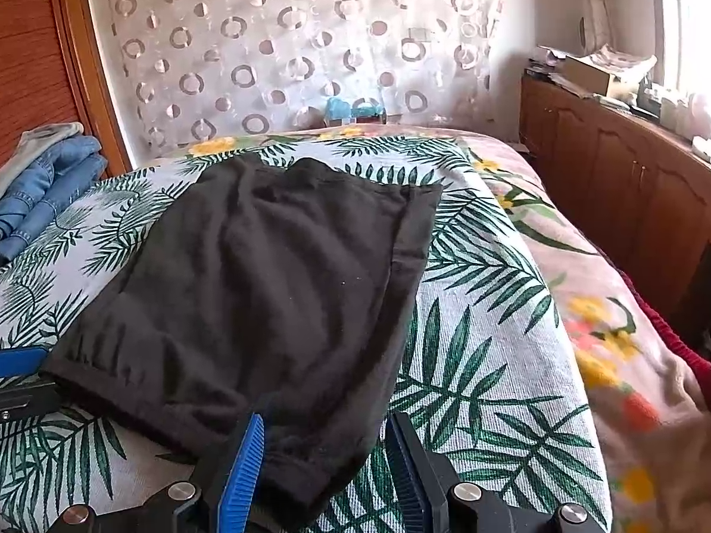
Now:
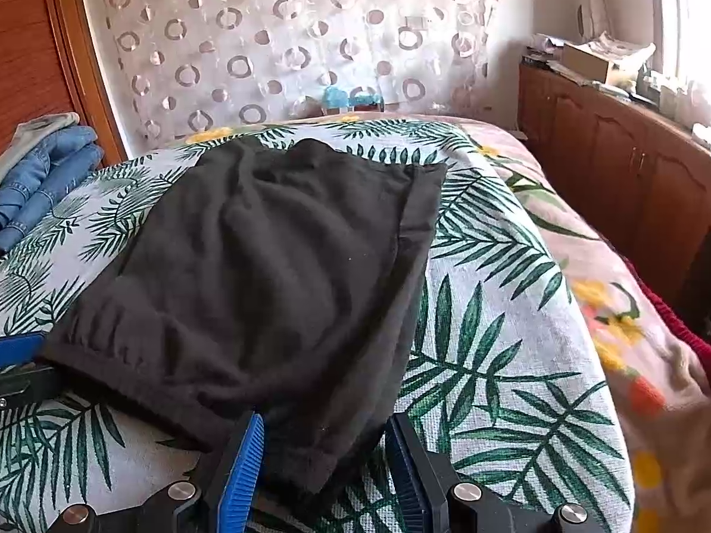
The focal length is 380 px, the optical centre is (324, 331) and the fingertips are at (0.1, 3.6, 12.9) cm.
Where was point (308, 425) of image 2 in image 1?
[299, 442]
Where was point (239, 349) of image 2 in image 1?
[236, 371]
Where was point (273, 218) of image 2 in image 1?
[271, 239]
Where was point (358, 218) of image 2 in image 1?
[354, 240]
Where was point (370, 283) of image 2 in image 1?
[363, 307]
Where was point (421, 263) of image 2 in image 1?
[412, 287]
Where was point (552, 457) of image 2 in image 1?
[531, 478]
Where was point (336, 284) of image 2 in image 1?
[331, 309]
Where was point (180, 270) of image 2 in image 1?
[180, 290]
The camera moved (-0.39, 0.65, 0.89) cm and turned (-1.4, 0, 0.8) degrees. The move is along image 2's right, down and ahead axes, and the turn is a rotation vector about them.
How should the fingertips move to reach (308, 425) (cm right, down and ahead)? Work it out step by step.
In image 1: (299, 442)
Lens distortion: small
Without the rotation = (299, 442) rotated by (1.4, 0, -0.8) degrees = (301, 432)
Shift in x = 301 - 308 = -7 px, too small to triangulate
Depth ≈ 14.7 cm
Right of the camera = (x - centre x) · depth / focal length = (308 - 324) · 14.7 / 380 = -0.6 cm
Down from the camera = (y - centre y) · depth / focal length = (425 - 331) · 14.7 / 380 = 3.6 cm
Offset = (right, down, depth) - fingertips = (-0.6, 3.6, 14.7) - (0.1, 3.6, 12.9) = (-0.7, 0.0, 1.8) cm
Is that point where the fingertips would close? no
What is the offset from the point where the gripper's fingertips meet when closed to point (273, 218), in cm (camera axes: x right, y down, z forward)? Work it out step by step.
In image 1: (271, 239)
Lens distortion: too large to triangulate
Depth ≈ 23.7 cm
Right of the camera ≈ -3.4 cm
Down from the camera ≈ -7.3 cm
Offset = (right, down, depth) - fingertips = (-3.4, -7.3, 23.7) - (0.1, 3.6, 12.9) = (-3.5, -10.9, 10.8) cm
Is that point where the fingertips would close? no
